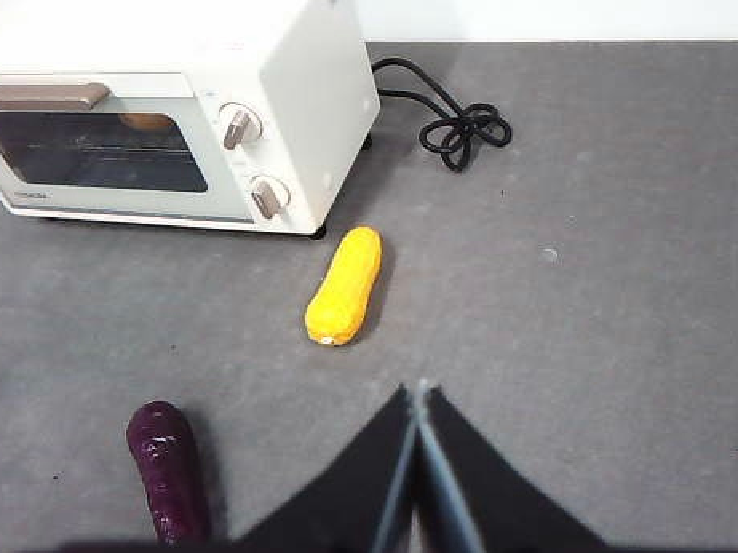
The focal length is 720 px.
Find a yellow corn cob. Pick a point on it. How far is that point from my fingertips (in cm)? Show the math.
Where the fingertips would meet: at (422, 403), depth ≈ 13.4 cm
Yellow corn cob: at (334, 315), depth ≈ 58.6 cm
Ahead = object depth - fingertip depth = 58.6 - 13.4 = 45.2 cm
Right of the fingertips ≈ -7.2 cm
Down from the fingertips ≈ 1.6 cm
Straight-line distance = sqrt(ahead^2 + right^2 + down^2) = sqrt(45.2^2 + (-7.2)^2 + 1.6^2) = 45.8 cm
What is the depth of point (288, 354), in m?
0.613
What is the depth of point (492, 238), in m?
0.671
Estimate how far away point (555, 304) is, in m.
0.605
